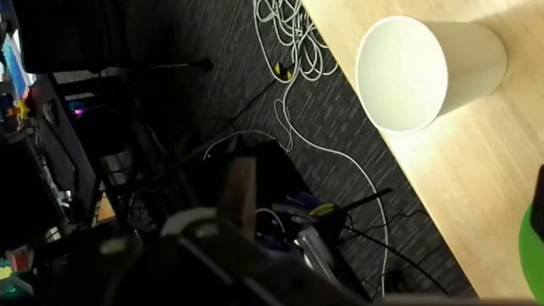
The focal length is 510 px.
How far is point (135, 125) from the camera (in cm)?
381.1
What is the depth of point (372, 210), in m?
2.007
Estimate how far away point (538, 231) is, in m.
0.157
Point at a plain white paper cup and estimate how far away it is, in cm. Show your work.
Location: (431, 65)
Endpoints: (357, 70), (500, 83)
Apparent span = √((500 - 357)² + (83 - 70)²) = 144 px
True span ≈ 10.4 cm
Distance from the camera = focal length · true span / apparent span = 510 · 10.4 / 144 = 36.8 cm
